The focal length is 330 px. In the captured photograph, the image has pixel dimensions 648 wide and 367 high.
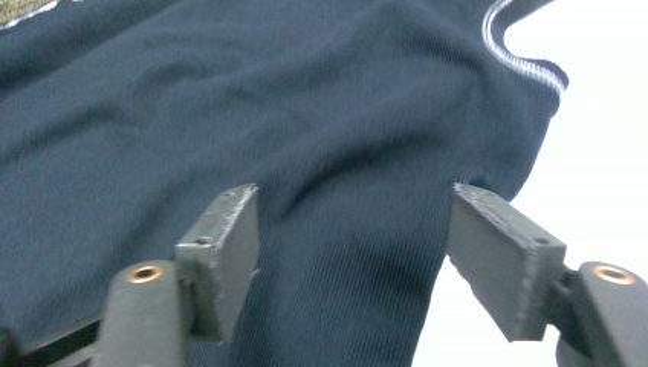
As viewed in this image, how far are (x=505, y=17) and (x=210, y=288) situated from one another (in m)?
0.275

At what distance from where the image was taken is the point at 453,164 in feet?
0.607

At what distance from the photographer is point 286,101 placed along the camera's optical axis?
8.56 inches

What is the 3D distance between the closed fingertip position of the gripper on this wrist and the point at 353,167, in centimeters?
7.5

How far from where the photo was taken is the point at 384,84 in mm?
213

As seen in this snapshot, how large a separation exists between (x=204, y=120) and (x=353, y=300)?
14.7 centimetres

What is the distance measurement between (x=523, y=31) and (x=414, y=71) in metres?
0.094

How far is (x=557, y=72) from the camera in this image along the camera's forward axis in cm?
21.0

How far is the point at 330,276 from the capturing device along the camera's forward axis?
0.513ft

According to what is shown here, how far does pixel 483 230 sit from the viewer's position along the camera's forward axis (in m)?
0.081

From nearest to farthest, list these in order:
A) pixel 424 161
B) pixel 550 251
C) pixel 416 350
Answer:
1. pixel 550 251
2. pixel 416 350
3. pixel 424 161

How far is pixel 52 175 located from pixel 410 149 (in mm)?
215

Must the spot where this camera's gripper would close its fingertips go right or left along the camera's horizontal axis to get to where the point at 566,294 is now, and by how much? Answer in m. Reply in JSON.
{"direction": "right", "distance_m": 0.039}

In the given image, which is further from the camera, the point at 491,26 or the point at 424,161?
the point at 491,26

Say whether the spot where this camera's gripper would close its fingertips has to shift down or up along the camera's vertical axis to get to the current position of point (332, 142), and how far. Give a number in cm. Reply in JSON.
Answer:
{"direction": "up", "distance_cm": 2.9}

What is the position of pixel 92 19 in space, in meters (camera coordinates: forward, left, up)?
(0.262, 0.183, 0.130)

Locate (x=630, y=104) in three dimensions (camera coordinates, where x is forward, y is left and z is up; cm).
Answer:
(19.3, -17.9, 4.6)

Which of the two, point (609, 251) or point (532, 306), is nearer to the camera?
point (532, 306)

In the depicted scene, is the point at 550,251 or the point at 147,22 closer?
the point at 550,251

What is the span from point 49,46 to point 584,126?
1.221 feet

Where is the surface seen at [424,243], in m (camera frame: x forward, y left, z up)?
(0.163, -0.049, -0.030)

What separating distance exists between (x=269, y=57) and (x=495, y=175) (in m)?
0.168

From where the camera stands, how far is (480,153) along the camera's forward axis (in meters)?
0.188

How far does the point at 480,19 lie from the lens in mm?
241

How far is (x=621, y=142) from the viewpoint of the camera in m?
0.181

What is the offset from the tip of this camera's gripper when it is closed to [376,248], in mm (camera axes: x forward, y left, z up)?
(48, -17, -25)

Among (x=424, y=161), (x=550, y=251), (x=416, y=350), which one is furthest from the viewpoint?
(x=424, y=161)
